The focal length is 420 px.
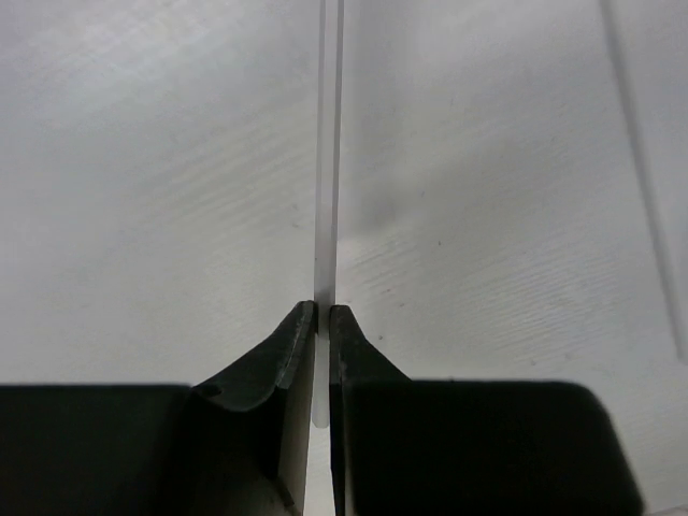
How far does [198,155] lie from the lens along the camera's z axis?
16.3 centimetres

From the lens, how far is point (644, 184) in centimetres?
16.9

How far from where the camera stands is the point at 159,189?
0.555ft

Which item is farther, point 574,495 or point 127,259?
point 127,259

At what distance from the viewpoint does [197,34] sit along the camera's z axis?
0.14 metres

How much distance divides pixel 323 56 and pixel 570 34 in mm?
87

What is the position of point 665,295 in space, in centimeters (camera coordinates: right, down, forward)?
(15.0, 1.4, 19.1)

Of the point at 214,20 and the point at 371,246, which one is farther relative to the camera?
the point at 371,246

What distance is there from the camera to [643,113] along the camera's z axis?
0.16 meters

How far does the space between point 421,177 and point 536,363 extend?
0.373 ft

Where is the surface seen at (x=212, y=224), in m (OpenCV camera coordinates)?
(-0.053, -0.017, 0.175)

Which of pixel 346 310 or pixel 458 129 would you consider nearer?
pixel 346 310

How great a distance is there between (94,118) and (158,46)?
0.123ft

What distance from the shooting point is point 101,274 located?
185 millimetres

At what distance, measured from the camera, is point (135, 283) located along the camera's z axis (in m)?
0.19

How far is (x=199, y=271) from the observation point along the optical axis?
0.18 metres

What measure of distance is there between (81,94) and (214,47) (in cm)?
5.3

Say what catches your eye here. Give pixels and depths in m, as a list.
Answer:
- thin pale translucent stick [330, 161]: 0.165 m
